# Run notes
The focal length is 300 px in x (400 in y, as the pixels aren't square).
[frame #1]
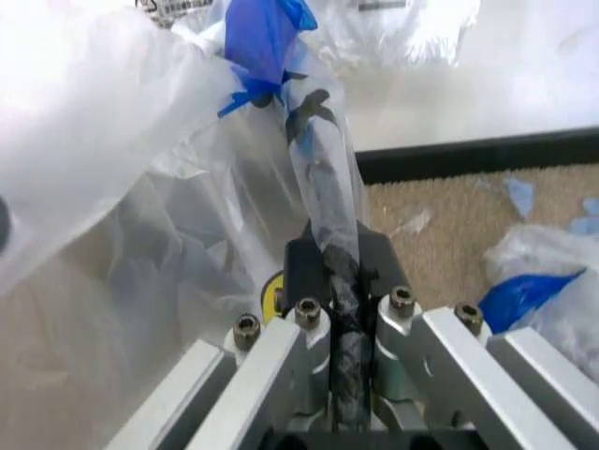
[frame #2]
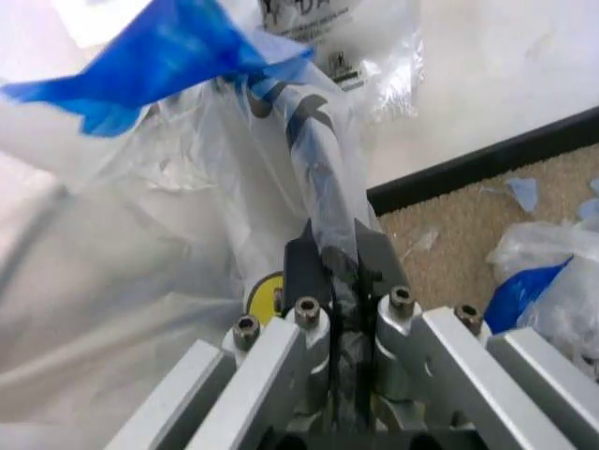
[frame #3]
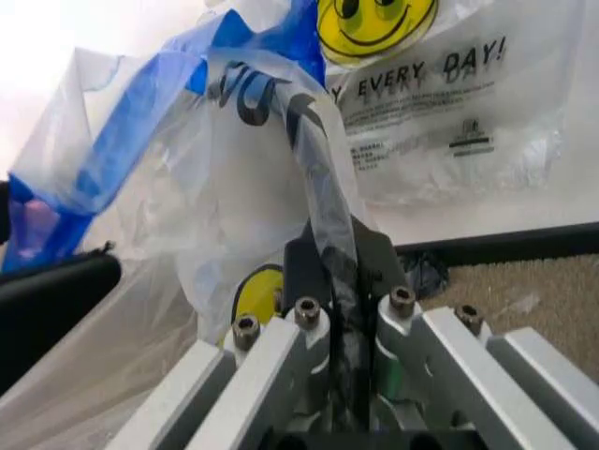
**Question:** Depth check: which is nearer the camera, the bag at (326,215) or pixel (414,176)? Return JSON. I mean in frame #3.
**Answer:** {"result": "bag at (326,215)"}

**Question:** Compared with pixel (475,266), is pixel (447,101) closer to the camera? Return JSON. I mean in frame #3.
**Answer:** {"result": true}

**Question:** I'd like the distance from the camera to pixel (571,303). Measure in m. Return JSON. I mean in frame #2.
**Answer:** {"result_m": 0.294}

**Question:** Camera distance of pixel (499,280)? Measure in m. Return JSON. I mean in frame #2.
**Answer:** {"result_m": 0.379}

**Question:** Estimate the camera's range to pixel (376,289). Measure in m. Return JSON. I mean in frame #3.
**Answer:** {"result_m": 0.094}

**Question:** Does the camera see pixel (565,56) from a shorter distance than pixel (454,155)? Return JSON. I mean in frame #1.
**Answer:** {"result": true}

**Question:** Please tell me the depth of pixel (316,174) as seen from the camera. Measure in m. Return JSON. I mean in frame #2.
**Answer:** {"result_m": 0.111}

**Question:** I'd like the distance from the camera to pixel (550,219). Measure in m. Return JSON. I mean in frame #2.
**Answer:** {"result_m": 0.427}

